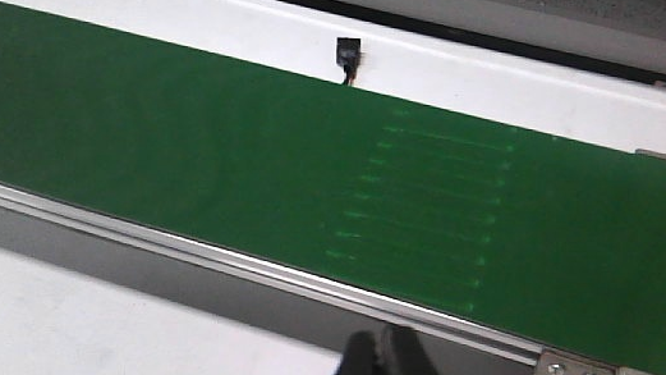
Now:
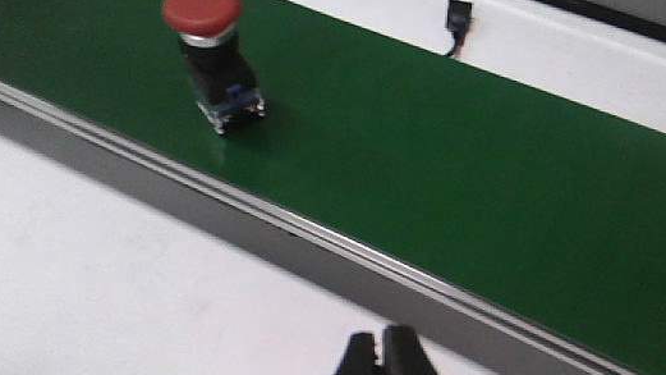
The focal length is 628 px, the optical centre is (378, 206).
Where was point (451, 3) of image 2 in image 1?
[340, 40]
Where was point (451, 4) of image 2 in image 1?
[340, 41]
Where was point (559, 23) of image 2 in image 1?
[441, 51]
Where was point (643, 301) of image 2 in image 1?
[536, 280]
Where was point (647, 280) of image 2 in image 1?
[537, 261]
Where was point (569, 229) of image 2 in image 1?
[463, 224]
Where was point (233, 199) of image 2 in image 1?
[134, 234]
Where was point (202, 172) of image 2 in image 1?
[99, 211]
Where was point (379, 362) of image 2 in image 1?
on the gripper
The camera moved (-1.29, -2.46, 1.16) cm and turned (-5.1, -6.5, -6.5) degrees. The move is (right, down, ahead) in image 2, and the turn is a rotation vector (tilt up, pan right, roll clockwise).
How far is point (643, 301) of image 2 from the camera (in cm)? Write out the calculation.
In image 1: (536, 280)
Lens distortion: small
Corrected for the turn = (536, 280) rotated by (5.1, 6.5, 6.5) degrees = (606, 247)
Parallax in y = 247 - 301 = -54 px
Pixels from centre = 247 - 206 = 41 px
Depth = (focal length × move down - pixels from centre × move ahead) / parallax = (628 × (-2.46) - 41 × 1.16) / (-54) = (-1544.88 - 47.56) / (-54) = -1592.44 / (-54) = 29.5 cm
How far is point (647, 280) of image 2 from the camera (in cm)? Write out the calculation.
In image 1: (537, 261)
Lens distortion: small
Corrected for the turn = (537, 261) rotated by (5.1, 6.5, 6.5) degrees = (610, 228)
Parallax in y = 228 - 280 = -52 px
Pixels from centre = 228 - 206 = 22 px
Depth = (focal length × move down - pixels from centre × move ahead) / parallax = (628 × (-2.46) - 22 × 1.16) / (-52) = (-1544.88 - 25.52) / (-52) = -1570.4 / (-52) = 30.2 cm
